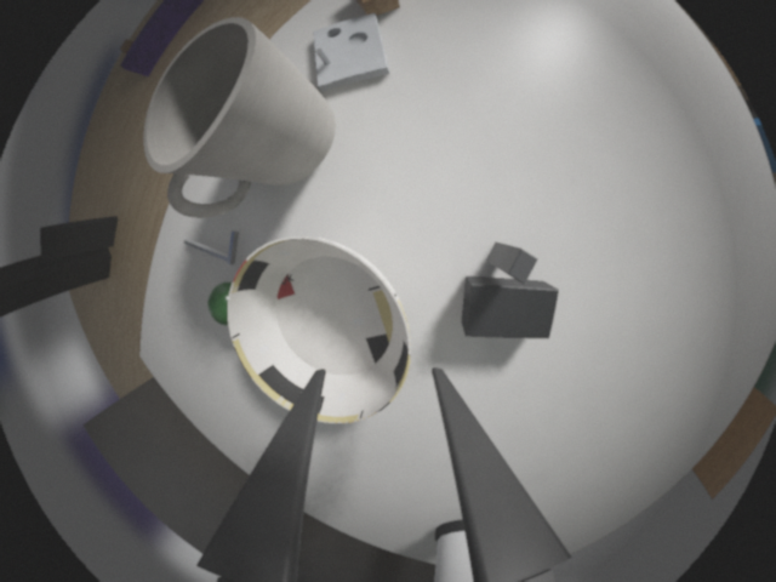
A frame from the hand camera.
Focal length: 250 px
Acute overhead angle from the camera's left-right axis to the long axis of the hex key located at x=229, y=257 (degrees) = 17
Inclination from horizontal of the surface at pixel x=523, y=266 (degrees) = 0
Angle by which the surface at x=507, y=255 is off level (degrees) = 90
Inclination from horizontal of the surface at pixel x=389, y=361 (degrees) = 63
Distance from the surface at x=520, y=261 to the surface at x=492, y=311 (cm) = 4.5
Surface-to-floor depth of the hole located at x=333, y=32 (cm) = 0.8
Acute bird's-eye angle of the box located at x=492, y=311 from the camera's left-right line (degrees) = 1
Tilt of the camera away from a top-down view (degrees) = 17
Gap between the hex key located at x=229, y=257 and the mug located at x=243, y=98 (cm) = 3.6
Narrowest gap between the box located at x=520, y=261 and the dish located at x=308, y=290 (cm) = 5.9
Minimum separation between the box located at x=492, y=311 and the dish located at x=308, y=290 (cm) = 3.7
